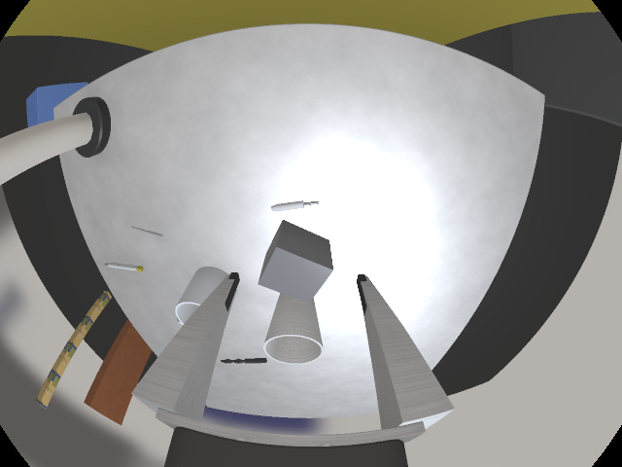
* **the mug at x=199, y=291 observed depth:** 0.270 m
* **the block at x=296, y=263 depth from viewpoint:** 0.235 m
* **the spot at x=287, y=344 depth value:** 0.301 m
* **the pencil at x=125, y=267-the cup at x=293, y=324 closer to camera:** the cup
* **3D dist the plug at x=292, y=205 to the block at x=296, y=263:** 0.068 m
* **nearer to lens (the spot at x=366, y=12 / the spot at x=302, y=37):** the spot at x=302, y=37
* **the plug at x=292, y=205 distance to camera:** 0.260 m
